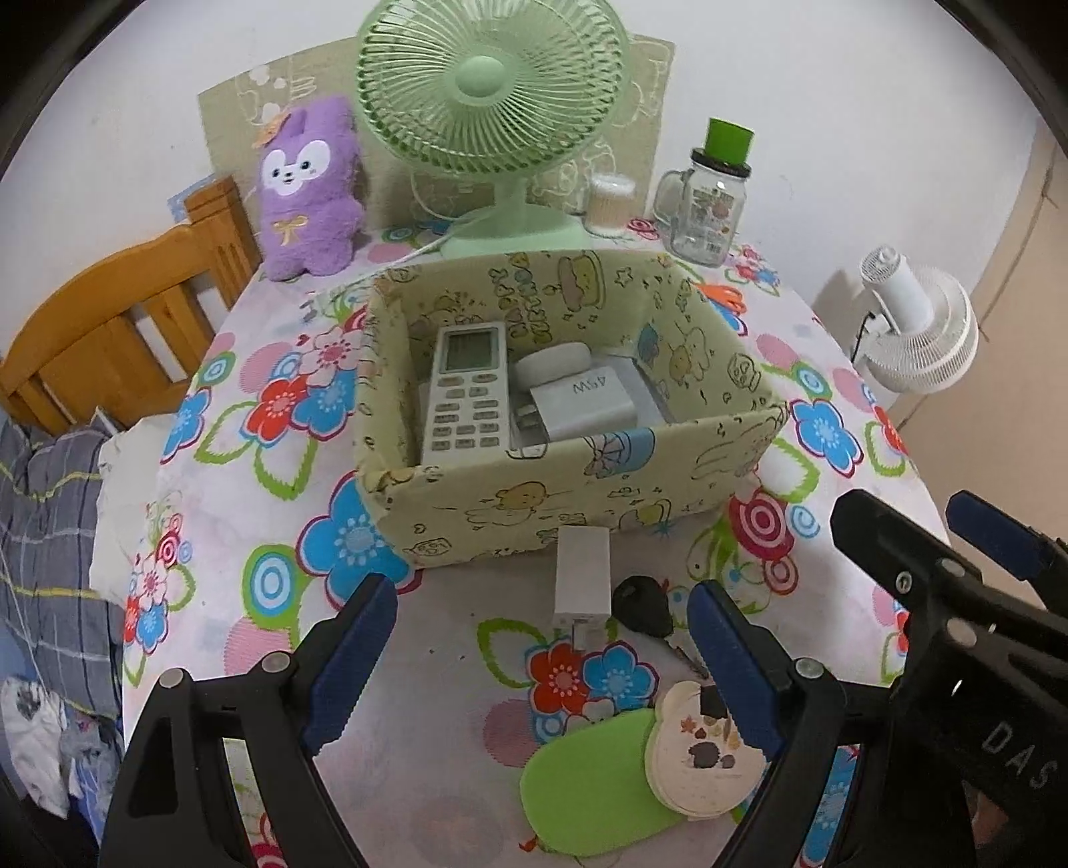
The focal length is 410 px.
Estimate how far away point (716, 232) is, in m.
0.39
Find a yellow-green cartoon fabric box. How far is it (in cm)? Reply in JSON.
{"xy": [628, 302], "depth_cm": 27.1}
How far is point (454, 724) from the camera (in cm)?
17.6
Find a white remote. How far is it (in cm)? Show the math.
Location: (468, 414)
Edges: (429, 394), (508, 394)
Apparent size = 508 - 429 = 79 px
Real size ≈ 4.4 cm
Distance from the camera = focal length × real size / apparent size = 410 × 4.4 / 79 = 22.8 cm
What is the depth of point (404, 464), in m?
0.19
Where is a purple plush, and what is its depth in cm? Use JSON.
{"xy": [313, 215], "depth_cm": 33.2}
